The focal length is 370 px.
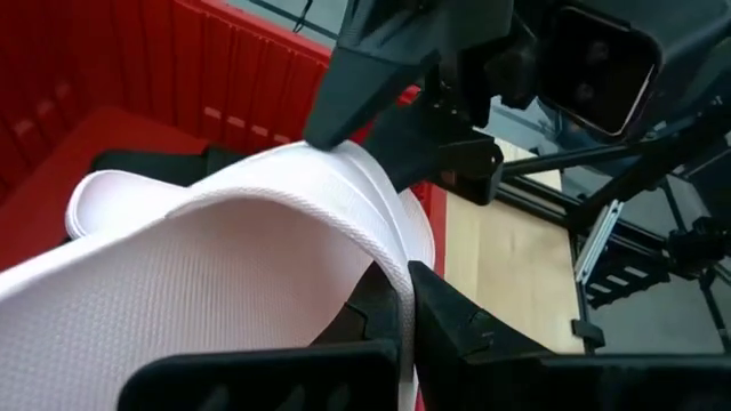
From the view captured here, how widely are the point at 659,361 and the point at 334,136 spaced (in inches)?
3.94

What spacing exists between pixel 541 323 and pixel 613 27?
51.7cm

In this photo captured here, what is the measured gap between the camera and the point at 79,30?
39.7 centimetres

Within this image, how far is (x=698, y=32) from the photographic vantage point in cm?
13.0

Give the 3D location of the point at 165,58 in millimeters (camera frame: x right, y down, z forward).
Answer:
(-237, -176, 426)

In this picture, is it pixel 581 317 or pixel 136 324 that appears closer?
pixel 136 324

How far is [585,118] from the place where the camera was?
0.161 metres

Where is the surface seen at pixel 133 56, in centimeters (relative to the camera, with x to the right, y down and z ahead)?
(-27.6, -18.0, 42.9)

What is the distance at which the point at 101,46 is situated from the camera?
0.418m

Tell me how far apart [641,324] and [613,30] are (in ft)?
7.009

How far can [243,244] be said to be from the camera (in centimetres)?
14.8

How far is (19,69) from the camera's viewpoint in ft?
1.154

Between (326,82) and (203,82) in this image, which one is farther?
(203,82)

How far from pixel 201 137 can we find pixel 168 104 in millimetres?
58

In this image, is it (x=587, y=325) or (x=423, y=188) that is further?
(x=587, y=325)

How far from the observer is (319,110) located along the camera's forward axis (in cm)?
12.5

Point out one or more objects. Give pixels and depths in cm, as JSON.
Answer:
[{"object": "pale slide", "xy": [393, 268], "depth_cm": 8.8}]

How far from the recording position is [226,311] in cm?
14.9
